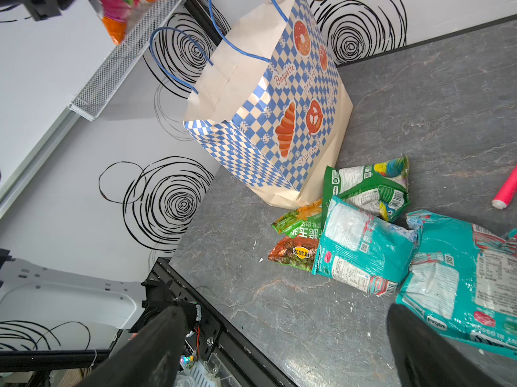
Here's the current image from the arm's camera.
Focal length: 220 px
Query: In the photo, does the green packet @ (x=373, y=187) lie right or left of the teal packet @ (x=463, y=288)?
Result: Left.
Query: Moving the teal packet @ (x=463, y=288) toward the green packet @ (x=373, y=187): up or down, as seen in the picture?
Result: Up.
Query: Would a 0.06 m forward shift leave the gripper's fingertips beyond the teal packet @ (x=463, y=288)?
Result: No.
